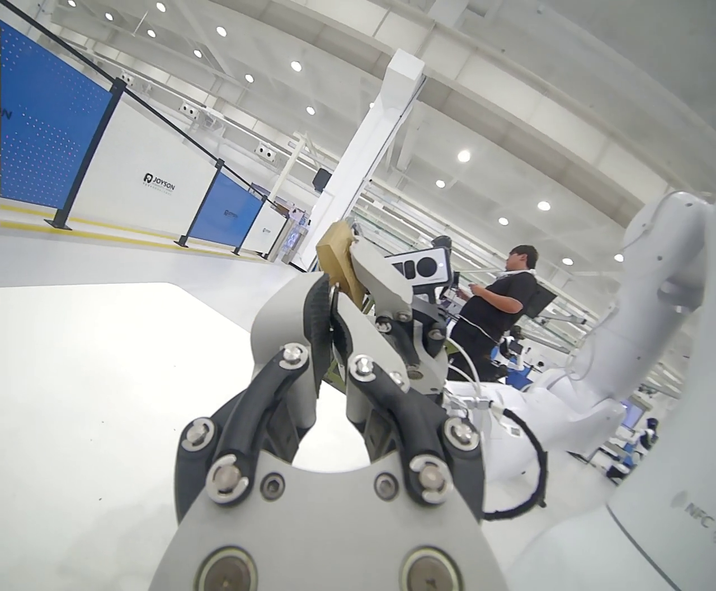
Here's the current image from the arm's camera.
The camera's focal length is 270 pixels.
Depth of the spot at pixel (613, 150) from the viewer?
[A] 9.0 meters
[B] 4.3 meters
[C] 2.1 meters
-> B
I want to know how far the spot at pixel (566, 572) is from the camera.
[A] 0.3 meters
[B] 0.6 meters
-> A
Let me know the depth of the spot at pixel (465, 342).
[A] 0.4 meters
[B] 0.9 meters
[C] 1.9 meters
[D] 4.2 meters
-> C
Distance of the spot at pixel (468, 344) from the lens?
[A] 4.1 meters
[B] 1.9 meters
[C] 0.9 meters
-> B
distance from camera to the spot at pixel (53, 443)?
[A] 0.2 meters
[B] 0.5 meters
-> A
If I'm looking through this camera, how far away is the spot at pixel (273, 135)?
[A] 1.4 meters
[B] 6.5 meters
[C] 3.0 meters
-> B
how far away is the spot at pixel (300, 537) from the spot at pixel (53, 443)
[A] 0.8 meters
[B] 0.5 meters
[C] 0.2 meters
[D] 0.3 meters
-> D
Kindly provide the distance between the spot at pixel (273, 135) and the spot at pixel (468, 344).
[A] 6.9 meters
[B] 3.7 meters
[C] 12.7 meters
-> A
